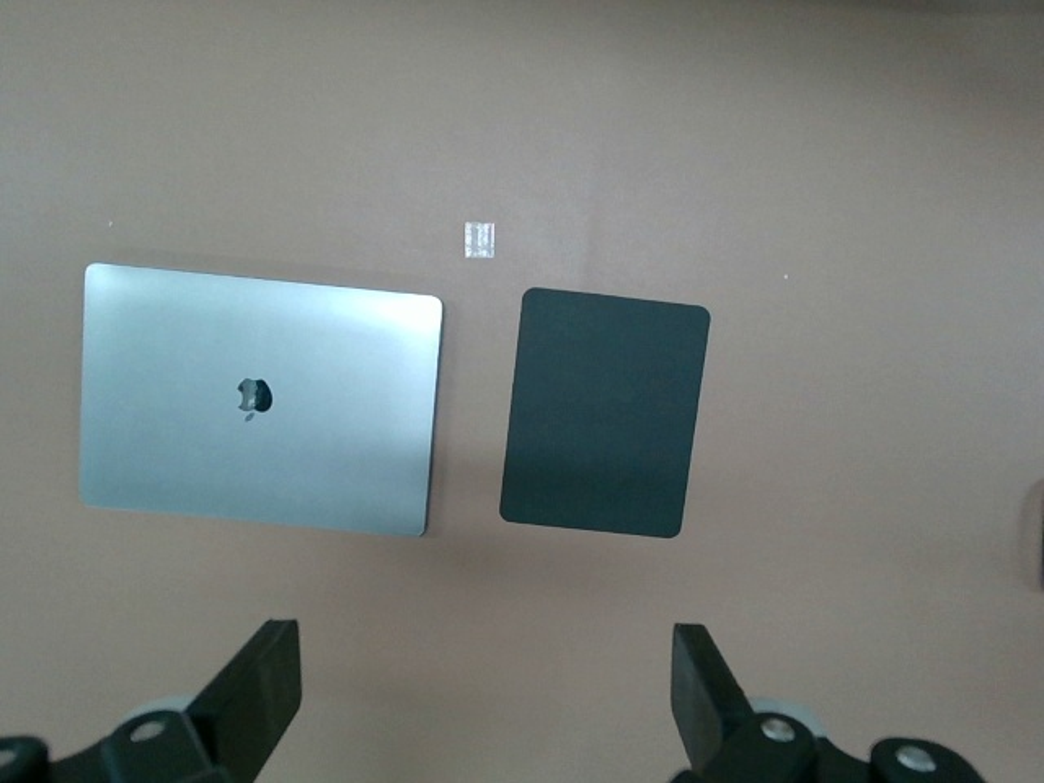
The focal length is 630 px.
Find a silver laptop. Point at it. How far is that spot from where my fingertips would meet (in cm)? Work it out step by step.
Where the fingertips would meet: at (487, 637), depth ≈ 16.4 cm
Silver laptop: at (266, 400), depth ≈ 54.1 cm
Forward = object depth − fingertip depth = 54.1 − 16.4 = 37.7 cm
Right of the fingertips ≈ -21.3 cm
Down from the fingertips ≈ -6.1 cm
Total distance = √(forward² + right² + down²) = √(37.7² + (-21.3)² + (-6.1)²) = 43.7 cm
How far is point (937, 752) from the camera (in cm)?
9.4
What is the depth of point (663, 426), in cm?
55.6
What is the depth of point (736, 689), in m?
0.119
